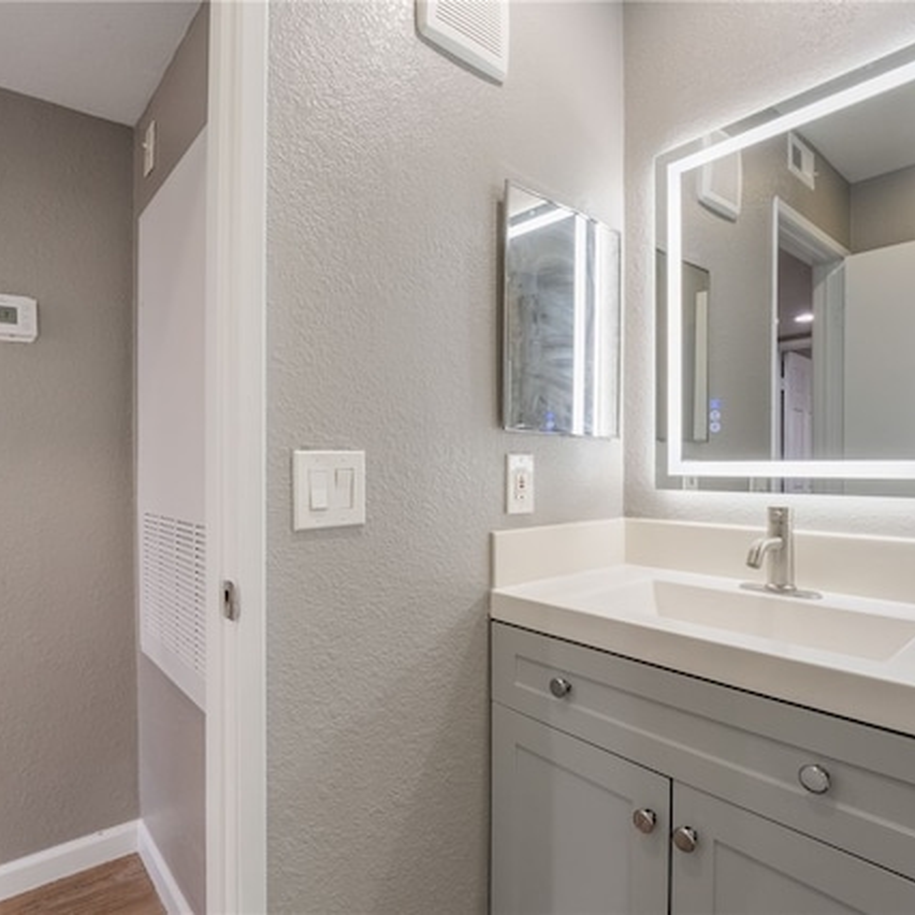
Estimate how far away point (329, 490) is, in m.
0.948
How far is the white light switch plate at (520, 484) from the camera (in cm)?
125.5
